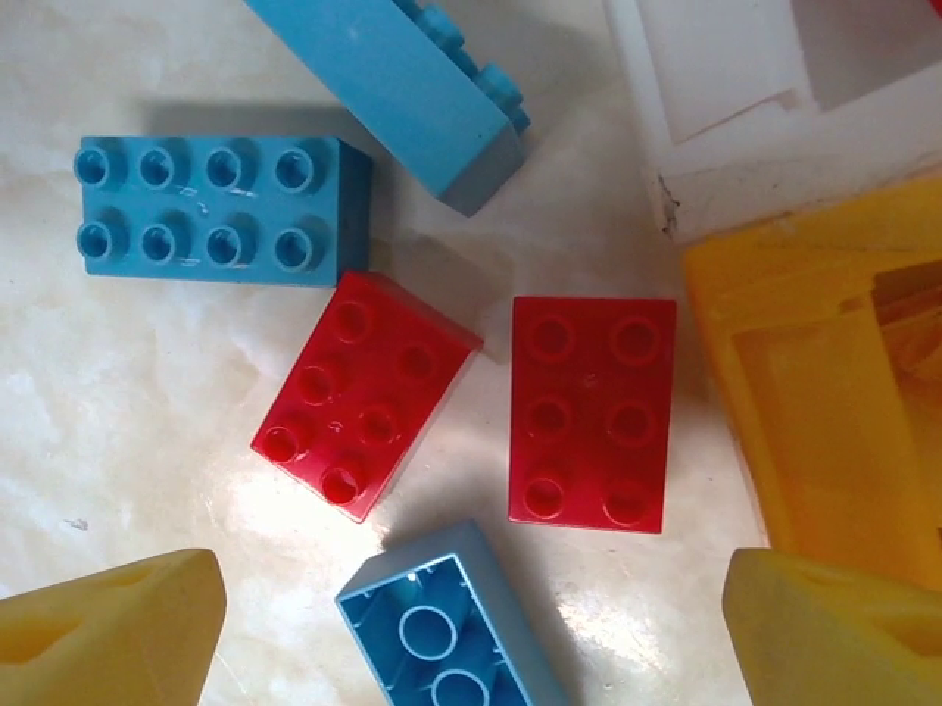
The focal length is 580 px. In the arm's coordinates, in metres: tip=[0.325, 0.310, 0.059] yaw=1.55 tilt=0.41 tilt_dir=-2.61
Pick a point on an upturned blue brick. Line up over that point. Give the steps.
Upturned blue brick: pixel (443, 647)
Where the gripper would land: (504, 513)
Offset right in the image ≈ -0.013 m
Offset up in the image ≈ -0.031 m
Image right, in the arm's axes = (cos(yaw), sin(yaw)) = (cos(1.55), sin(1.55)) = (0.021, 1.000)
Image up, in the arm's axes = (-sin(yaw), cos(yaw)) = (-1.000, 0.021)
Move = offset right × image right + offset up × image up = -0.013 × (0.021, 1.000) + (-0.031) × (-1.000, 0.021) = (0.031, -0.014) m
Target = tip + move = (0.325, 0.310) + (0.031, -0.014) = (0.356, 0.296) m
Distance to move = √(0.031² + (-0.014)²) = 0.034 m
Lined up to begin with (within 0.02 m)? 0.034 ≥ 0.02, so no
